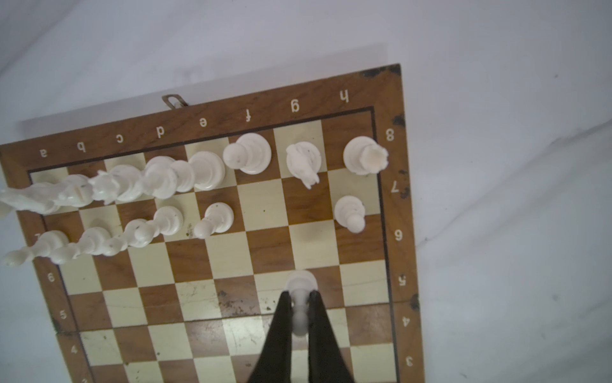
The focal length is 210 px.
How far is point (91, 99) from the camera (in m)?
0.135
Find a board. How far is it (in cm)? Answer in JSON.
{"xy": [160, 313], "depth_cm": 13.7}
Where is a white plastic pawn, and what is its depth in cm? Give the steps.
Position in the image: (217, 220)
Opposite edges: (204, 239), (227, 204)
Size in the image = √((227 - 204)² + (239 - 204)²) = 42 px
True size ≈ 2.1 cm
Distance = focal length · true size / size in the image = 210 · 2.1 / 42 = 10.5 cm
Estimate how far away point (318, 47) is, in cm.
12.0
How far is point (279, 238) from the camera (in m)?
0.123
